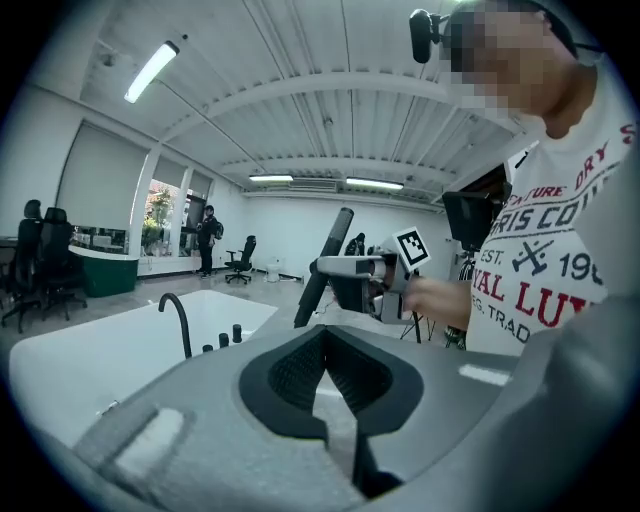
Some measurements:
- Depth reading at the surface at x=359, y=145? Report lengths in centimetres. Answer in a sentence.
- As far as I can tell, the surface at x=359, y=145 is 225 centimeters from the camera.
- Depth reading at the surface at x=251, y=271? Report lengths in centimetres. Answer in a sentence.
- As far as I can tell, the surface at x=251, y=271 is 471 centimeters from the camera.
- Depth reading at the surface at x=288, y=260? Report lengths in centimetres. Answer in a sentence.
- As far as I can tell, the surface at x=288, y=260 is 458 centimeters from the camera.
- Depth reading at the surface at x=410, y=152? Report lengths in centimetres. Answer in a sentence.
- As far as I can tell, the surface at x=410, y=152 is 209 centimeters from the camera.
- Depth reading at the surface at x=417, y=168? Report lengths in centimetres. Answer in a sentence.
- As far as I can tell, the surface at x=417, y=168 is 240 centimeters from the camera.
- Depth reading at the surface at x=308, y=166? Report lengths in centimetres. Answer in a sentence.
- As far as I can tell, the surface at x=308, y=166 is 291 centimeters from the camera.
